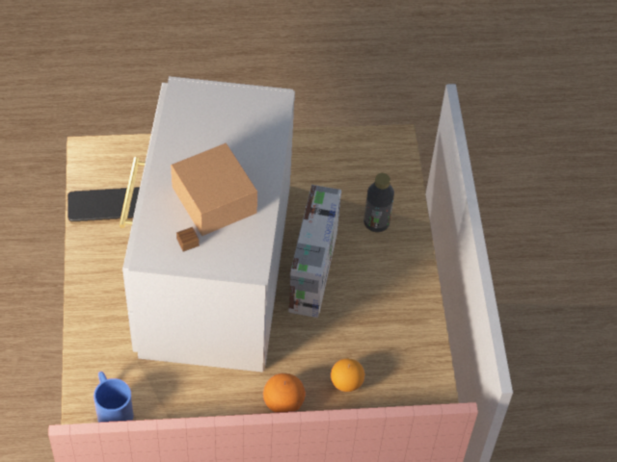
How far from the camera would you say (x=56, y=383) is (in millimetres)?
3475

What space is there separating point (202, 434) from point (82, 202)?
61.7 cm

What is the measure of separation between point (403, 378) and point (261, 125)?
0.551m

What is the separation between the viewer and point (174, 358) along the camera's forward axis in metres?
2.651

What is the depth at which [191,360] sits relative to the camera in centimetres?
265.1

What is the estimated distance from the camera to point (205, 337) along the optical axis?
257.4cm

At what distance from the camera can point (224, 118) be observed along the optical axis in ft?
8.582

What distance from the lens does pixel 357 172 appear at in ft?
9.646

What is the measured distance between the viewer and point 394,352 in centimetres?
269.5

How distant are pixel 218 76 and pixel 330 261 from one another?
141.4 cm

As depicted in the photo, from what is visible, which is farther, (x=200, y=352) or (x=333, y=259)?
(x=333, y=259)

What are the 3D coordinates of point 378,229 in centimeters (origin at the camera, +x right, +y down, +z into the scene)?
(14.2, -0.3, 284.7)

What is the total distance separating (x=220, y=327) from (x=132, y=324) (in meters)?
0.170

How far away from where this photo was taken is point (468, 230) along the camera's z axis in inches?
109.17

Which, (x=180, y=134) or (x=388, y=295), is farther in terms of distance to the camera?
(x=388, y=295)

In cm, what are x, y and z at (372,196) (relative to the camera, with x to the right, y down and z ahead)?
(12.7, -6.8, 277.2)

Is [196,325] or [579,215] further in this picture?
[579,215]
